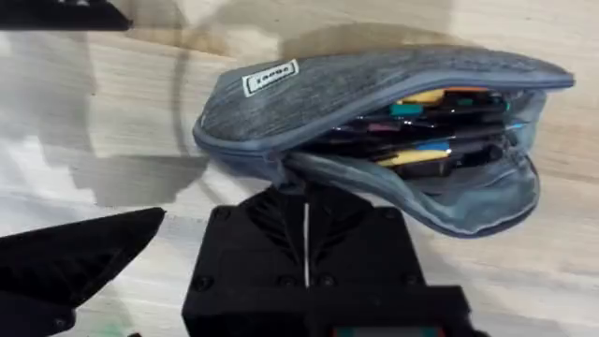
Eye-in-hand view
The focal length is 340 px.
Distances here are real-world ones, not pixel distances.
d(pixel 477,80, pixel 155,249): 279 mm
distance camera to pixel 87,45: 246 mm
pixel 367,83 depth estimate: 173 mm
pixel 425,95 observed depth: 233 mm
